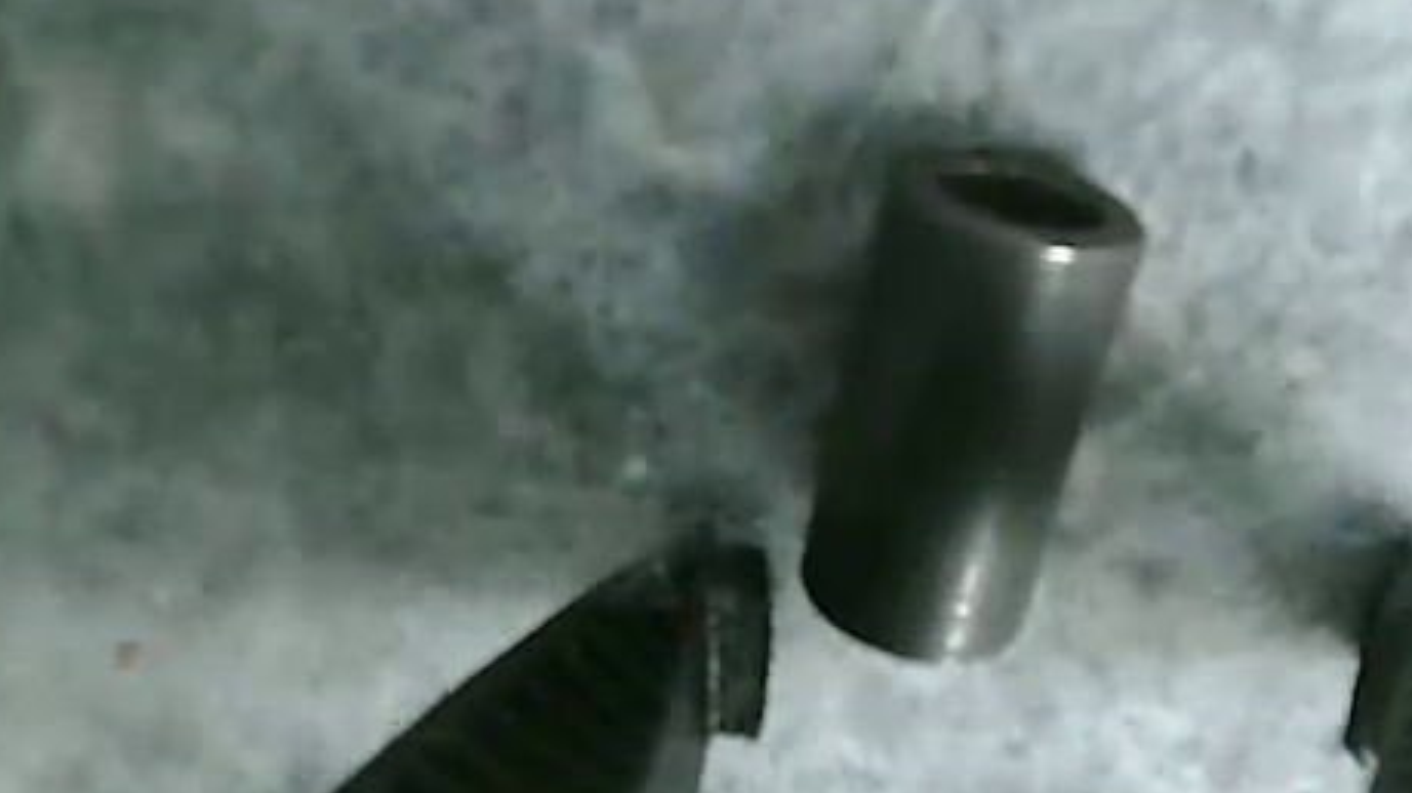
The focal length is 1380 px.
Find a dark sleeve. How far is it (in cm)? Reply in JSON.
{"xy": [967, 391], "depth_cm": 10.4}
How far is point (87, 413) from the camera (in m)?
0.13
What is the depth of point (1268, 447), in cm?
12.4
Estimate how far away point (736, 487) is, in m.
0.13
